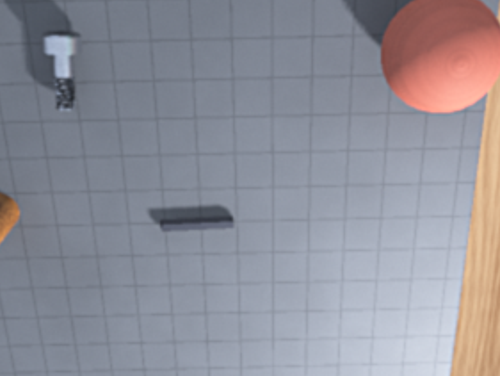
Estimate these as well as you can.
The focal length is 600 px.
In camera coordinates, point (136, 248) has a depth of 42.1 cm.
The image puts the bolt located at (63, 65) at a depth of 35.3 cm.
The ball located at (441, 52) appears at a camera distance of 30.8 cm.
The depth at point (171, 81) is 37.6 cm.
The depth of point (205, 47) is 36.8 cm.
distance from the bolt located at (63, 65) to point (136, 248) is roughly 13.7 cm
